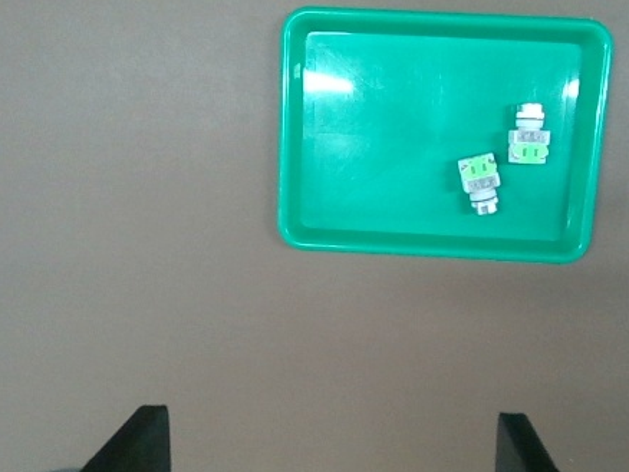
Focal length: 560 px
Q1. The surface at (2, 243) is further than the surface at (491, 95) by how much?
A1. 10.3 cm

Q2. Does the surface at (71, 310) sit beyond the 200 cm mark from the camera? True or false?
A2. false

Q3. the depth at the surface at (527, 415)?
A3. 64.3 cm

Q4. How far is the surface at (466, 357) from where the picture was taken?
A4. 63.9 cm

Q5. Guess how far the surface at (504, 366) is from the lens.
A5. 63.5 cm

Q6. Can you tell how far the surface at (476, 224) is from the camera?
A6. 60.7 cm

